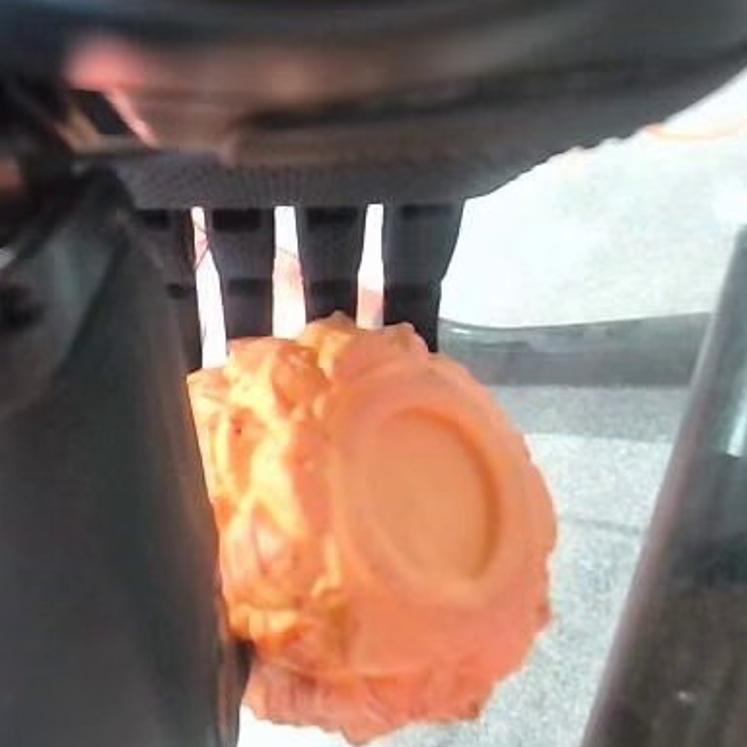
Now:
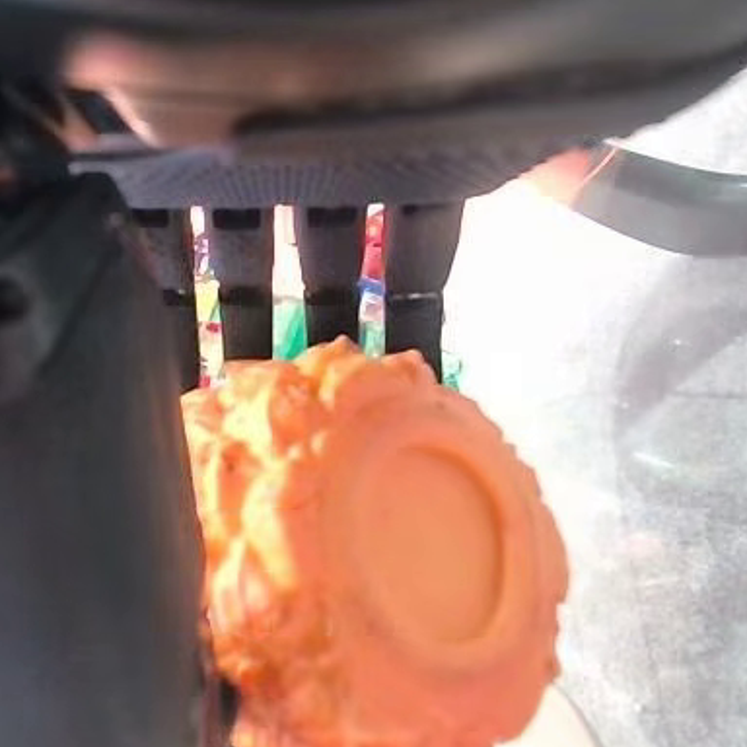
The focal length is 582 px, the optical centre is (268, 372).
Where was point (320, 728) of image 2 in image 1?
moved
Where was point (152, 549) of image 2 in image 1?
on the gripper
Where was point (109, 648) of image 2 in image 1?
on the gripper
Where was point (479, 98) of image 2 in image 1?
on the gripper
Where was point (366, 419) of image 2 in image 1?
moved
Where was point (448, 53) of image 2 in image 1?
on the gripper
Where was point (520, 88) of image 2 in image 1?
on the gripper
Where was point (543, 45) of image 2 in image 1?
on the gripper
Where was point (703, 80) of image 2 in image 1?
on the gripper
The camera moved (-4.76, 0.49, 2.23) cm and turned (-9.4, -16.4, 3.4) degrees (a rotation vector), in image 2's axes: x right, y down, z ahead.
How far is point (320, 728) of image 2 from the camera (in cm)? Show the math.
Match in image 1: it moved, so can't triangulate
Depth by eye ≈ 8.2 cm
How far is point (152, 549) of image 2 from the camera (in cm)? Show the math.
Match in image 1: it moves with the camera, so can't triangulate
Depth by eye ≈ 6.0 cm
